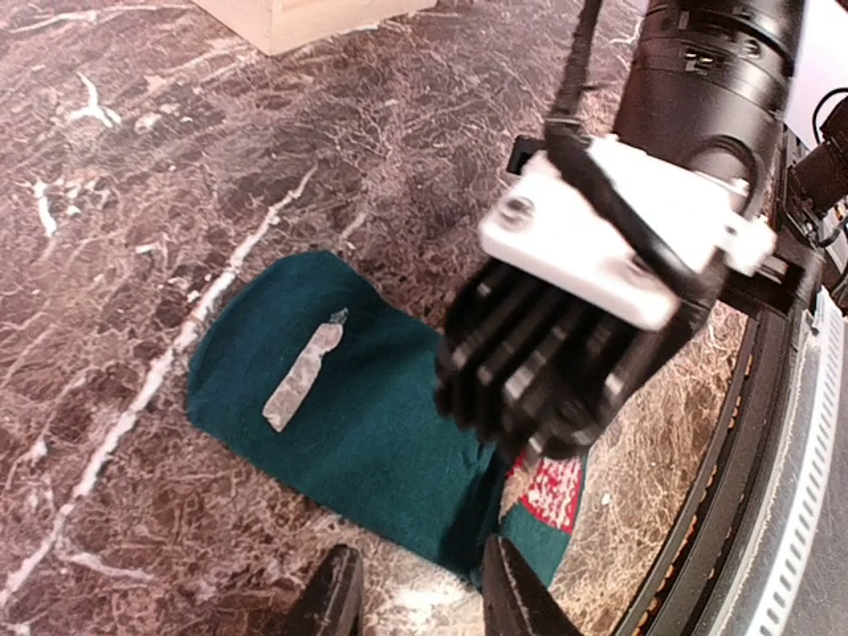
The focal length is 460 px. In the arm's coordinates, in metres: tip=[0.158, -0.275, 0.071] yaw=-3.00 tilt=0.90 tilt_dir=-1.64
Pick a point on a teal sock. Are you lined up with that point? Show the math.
Teal sock: pixel (366, 447)
Going straight down, the gripper lands at: (373, 546)
Gap right in the image ≈ -0.004 m
Gap up in the image ≈ 0.035 m
Image right, in the arm's axes = (cos(yaw), sin(yaw)) = (cos(-3.00), sin(-3.00)) = (-0.990, -0.141)
Image up, in the arm's axes = (-sin(yaw), cos(yaw)) = (0.141, -0.990)
Move = gap right · image right + gap up · image up = -0.004 · (-0.990, -0.141) + 0.035 · (0.141, -0.990) = (0.009, -0.034) m
Target = tip + move = (0.158, -0.275) + (0.009, -0.034) = (0.167, -0.309) m
Distance to move = √(0.009² + (-0.034)²) = 0.035 m
Lined up (within 0.02 m)? 0.035 ≥ 0.02, so no
